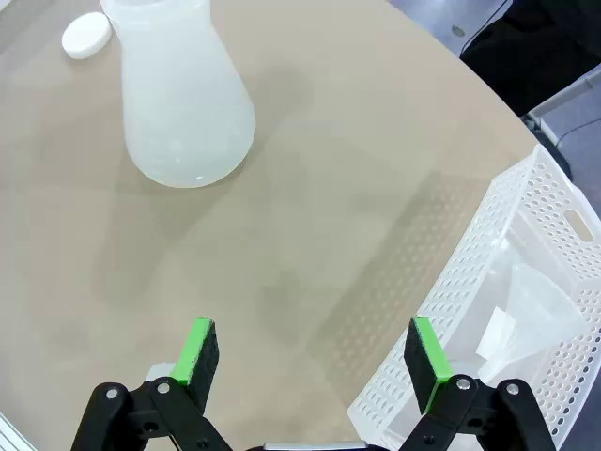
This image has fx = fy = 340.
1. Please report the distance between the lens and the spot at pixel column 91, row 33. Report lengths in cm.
25
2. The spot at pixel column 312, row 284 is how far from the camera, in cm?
27
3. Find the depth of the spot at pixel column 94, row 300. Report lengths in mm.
235
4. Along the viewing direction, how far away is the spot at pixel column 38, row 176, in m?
0.24
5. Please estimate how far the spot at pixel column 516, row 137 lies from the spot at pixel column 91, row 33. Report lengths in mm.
475
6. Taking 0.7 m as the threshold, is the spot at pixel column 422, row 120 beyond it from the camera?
no
